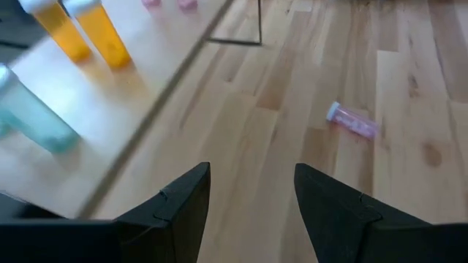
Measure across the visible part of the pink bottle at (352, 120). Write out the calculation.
Real size ≈ 6.8 cm
Opposite edges: (329, 109), (376, 133)
Size in the image = √((376 − 329)² + (133 − 109)²) = 53 px
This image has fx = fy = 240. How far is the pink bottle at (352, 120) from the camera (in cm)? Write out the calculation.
Depth = focal length × real size / size in the image = 240 × 6.8 / 53 = 30.8 cm
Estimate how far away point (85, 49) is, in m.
0.241
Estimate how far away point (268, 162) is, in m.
0.312
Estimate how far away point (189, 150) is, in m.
0.340
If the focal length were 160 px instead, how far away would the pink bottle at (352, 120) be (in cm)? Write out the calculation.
Depth = focal length × real size / size in the image = 160 × 6.8 / 53 = 20.5 cm
